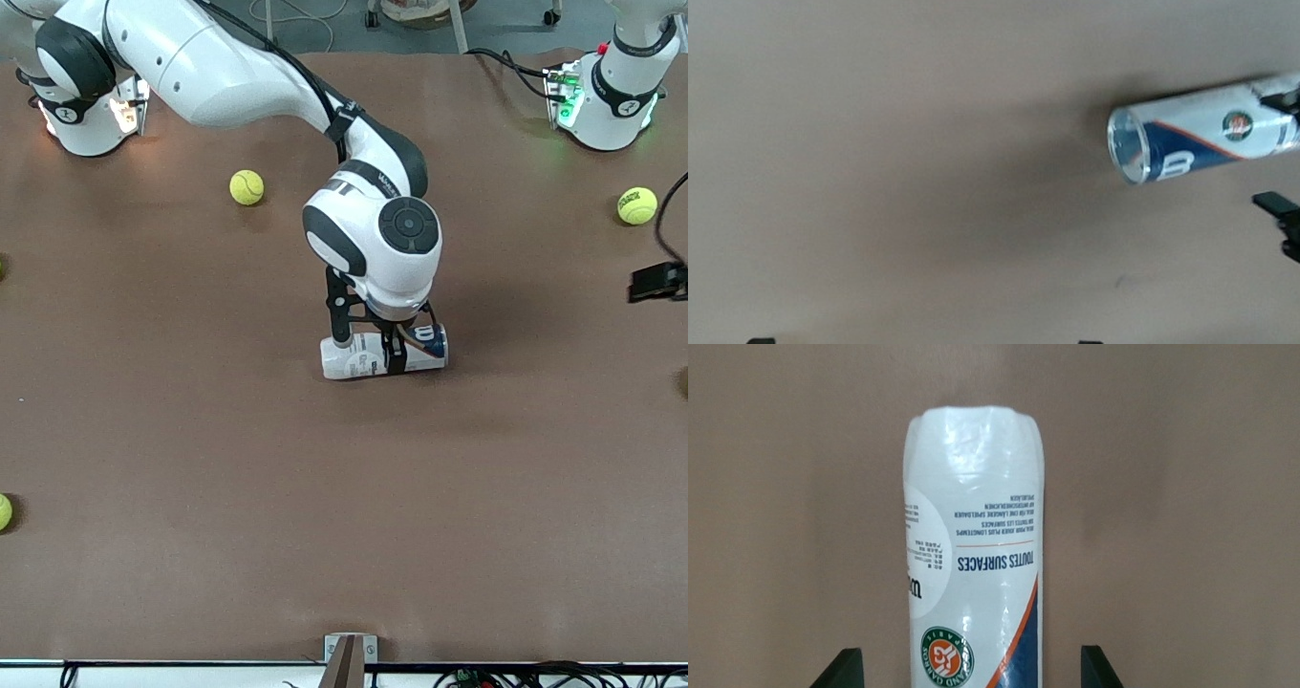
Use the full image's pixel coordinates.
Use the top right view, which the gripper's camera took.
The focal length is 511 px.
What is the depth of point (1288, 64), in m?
0.529
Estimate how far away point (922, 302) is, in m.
0.565
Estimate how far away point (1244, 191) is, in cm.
57.9
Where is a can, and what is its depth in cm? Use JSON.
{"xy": [1204, 127], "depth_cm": 44.9}
